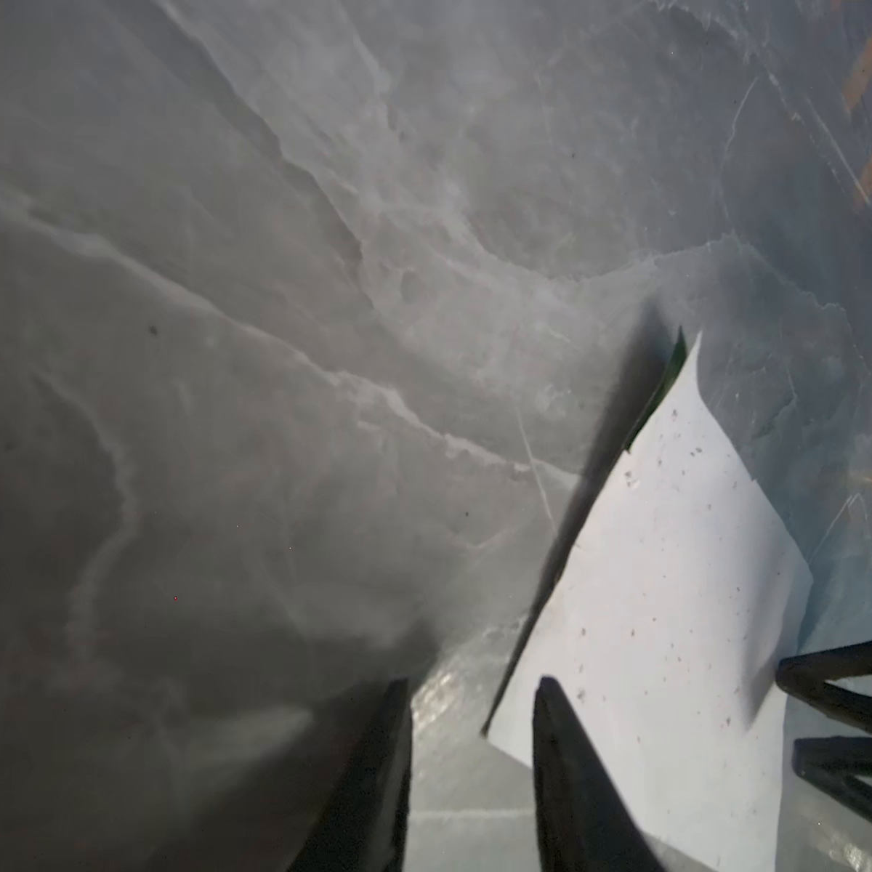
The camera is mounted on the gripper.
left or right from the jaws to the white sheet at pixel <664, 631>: right
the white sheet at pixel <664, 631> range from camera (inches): 6.2
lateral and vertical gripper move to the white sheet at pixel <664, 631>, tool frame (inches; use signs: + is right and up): 2.4, -1.5
